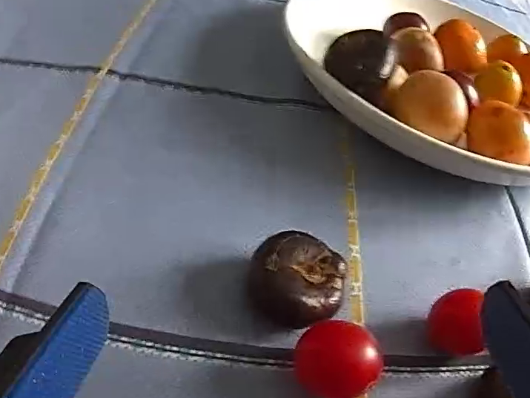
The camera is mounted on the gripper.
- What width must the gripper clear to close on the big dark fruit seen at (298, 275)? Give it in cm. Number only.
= 3.8
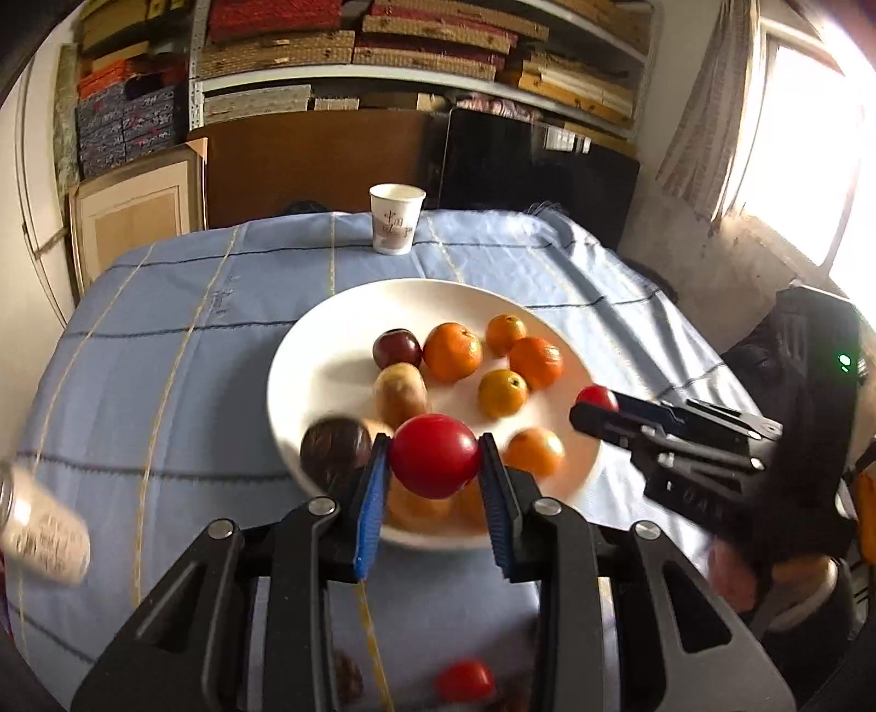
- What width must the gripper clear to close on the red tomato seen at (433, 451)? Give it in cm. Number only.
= 2.9
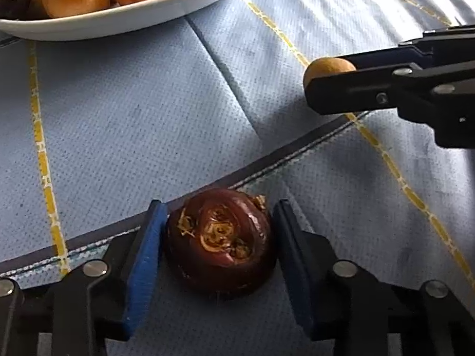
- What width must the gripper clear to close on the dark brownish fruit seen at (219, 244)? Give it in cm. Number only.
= 3.8
